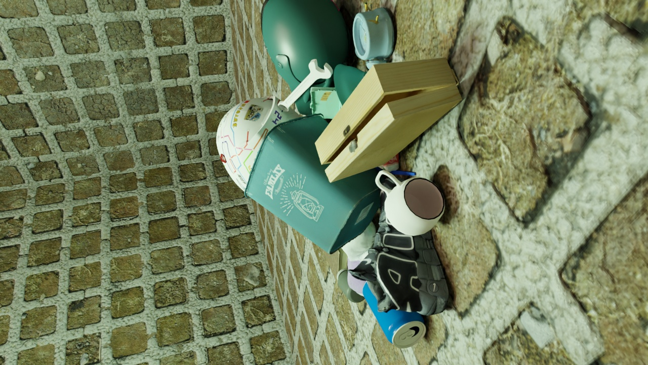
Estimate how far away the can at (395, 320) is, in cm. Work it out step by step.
Edges: (362, 293), (426, 329)
Actual size across the view ≈ 14.6 cm
Size in the image = √((426 − 362)² + (329 − 293)²) = 73 px
Focal length ≈ 460 px
Distance from the camera = focal length × actual size / size in the image = 460 × 14.6 / 73 = 92.0 cm
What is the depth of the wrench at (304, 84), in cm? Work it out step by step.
Edges: (327, 63), (281, 109)
Actual size across the view ≈ 13.9 cm
Size in the image = √((327 − 281)² + (109 − 63)²) = 65 px
Distance from the camera = focal length × actual size / size in the image = 460 × 13.9 / 65 = 98.4 cm
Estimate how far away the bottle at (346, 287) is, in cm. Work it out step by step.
Edges: (339, 271), (358, 302)
Actual size across the view ≈ 9.6 cm
Size in the image = √((358 − 339)² + (302 − 271)²) = 36 px
Distance from the camera = focal length × actual size / size in the image = 460 × 9.6 / 36 = 122.7 cm
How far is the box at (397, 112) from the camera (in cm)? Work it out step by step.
Edges: (320, 162), (446, 60)
Actual size across the view ≈ 25.6 cm
Size in the image = √((446 − 320)² + (162 − 60)²) = 162 px
Distance from the camera = focal length × actual size / size in the image = 460 × 25.6 / 162 = 72.7 cm
